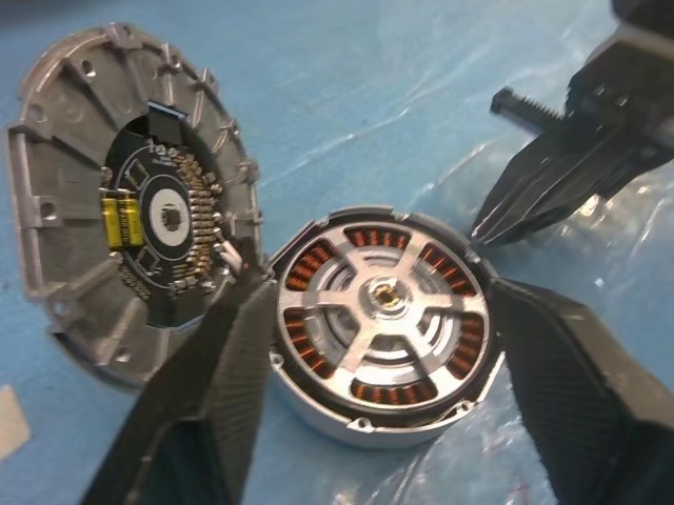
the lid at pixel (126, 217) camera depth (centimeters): 11
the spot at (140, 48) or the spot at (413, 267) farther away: spot at (413, 267)
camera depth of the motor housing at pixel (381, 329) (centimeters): 16
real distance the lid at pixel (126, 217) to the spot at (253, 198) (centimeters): 5
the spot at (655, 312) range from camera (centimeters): 22
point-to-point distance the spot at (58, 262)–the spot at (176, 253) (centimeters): 4
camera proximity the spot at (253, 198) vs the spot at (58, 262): spot at (58, 262)
